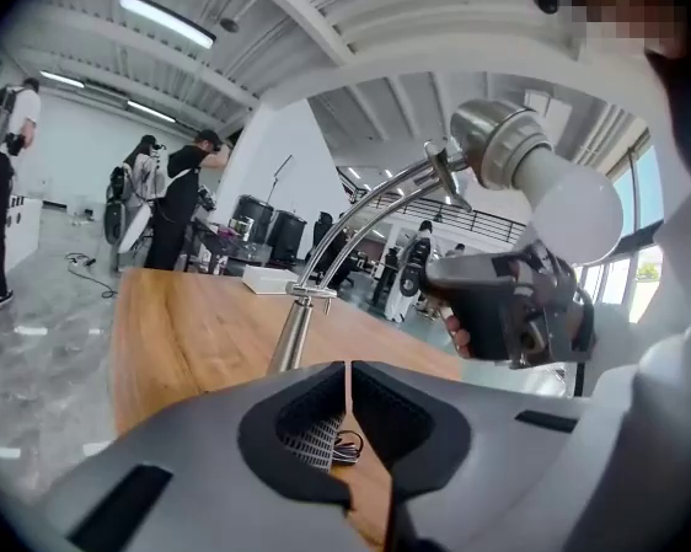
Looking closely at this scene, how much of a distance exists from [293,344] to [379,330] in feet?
2.508

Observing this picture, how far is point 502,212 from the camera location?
5187mm

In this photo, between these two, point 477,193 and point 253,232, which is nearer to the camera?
point 253,232

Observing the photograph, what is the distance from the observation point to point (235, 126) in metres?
2.896

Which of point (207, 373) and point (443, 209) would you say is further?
point (443, 209)

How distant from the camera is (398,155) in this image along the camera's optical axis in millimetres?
7169

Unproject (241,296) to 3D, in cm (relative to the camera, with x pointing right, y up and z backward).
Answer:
(-40.5, -8.3, -67.0)

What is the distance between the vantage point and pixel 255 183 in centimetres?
298.2

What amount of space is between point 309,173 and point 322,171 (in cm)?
54.7

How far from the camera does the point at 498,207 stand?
207.07 inches

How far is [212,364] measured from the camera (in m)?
0.314

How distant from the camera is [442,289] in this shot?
0.488 feet

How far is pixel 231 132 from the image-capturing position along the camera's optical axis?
316.6cm

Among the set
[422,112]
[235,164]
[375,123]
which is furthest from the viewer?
[375,123]

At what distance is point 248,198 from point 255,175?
55.7cm

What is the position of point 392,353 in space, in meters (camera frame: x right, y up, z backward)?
(0.185, -0.307, -0.689)

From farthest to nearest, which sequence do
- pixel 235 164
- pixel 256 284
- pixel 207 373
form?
pixel 235 164, pixel 256 284, pixel 207 373

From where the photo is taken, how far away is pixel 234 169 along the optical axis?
223.1 cm

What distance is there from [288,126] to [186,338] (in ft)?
14.148

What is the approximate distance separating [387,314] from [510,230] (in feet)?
19.223

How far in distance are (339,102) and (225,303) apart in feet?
29.233

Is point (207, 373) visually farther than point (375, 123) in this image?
No

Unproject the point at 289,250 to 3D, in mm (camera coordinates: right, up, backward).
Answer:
(-1172, 538, -3771)
